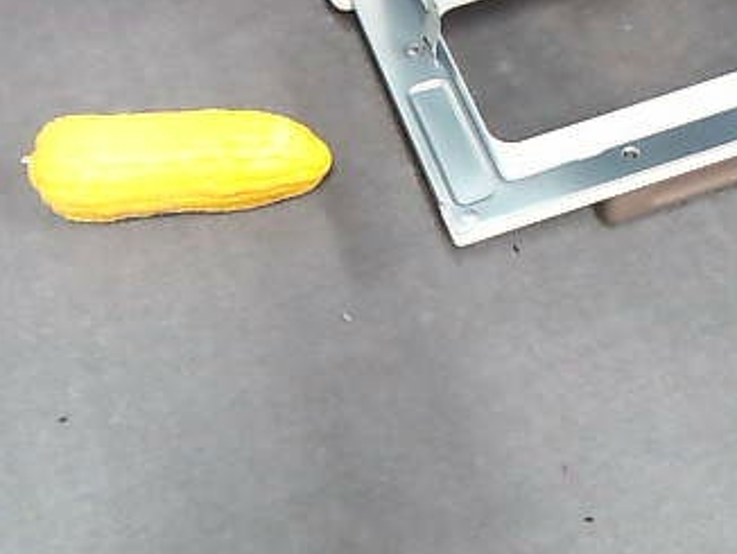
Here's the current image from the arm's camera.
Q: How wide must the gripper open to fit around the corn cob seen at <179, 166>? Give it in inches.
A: 1.8 inches
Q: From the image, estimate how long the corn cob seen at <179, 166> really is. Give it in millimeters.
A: 139 millimeters
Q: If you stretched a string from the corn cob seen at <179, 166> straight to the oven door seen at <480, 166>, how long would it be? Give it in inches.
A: 5.4 inches
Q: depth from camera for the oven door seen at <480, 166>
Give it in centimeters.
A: 43.9 centimeters
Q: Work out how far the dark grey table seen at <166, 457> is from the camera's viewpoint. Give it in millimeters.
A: 445 millimeters
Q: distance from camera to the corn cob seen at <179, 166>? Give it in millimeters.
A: 463 millimeters
